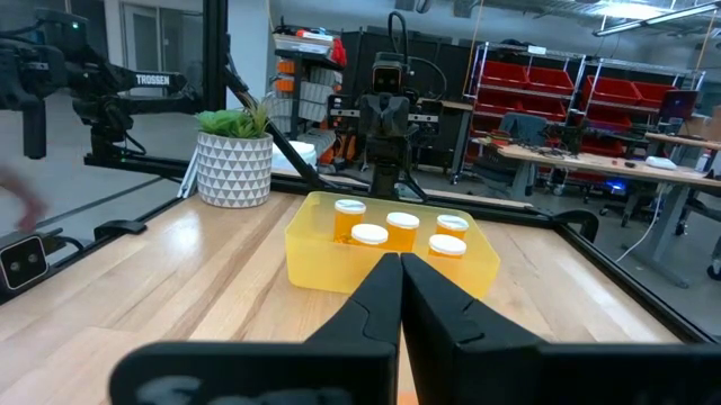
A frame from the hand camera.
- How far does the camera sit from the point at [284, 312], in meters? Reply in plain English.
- Relative to the camera, the point at [284, 312] sits at a depth of 0.385 meters.
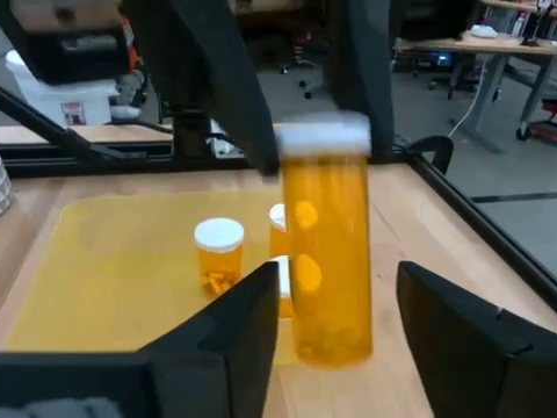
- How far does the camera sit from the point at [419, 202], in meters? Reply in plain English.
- Relative to the camera, the point at [419, 202] sits at a depth of 0.542 meters.
